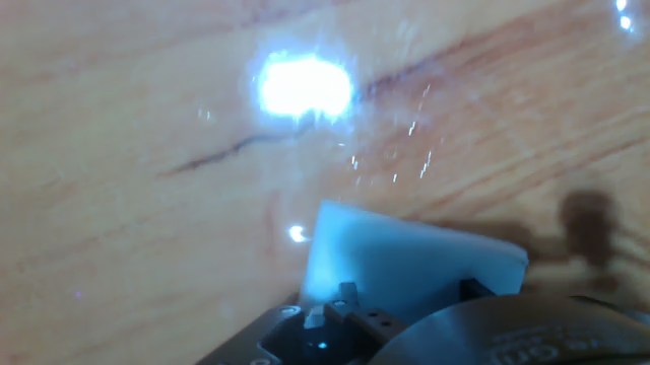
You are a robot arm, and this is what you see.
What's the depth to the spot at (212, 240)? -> The spot at (212, 240) has a depth from the camera of 9.2 inches.
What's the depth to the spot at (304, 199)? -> The spot at (304, 199) has a depth from the camera of 9.1 inches.
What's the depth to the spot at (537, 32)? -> The spot at (537, 32) has a depth from the camera of 8.9 inches.
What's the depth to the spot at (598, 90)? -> The spot at (598, 90) has a depth from the camera of 8.9 inches.
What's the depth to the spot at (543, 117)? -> The spot at (543, 117) has a depth from the camera of 8.9 inches.
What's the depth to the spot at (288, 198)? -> The spot at (288, 198) has a depth from the camera of 9.1 inches.
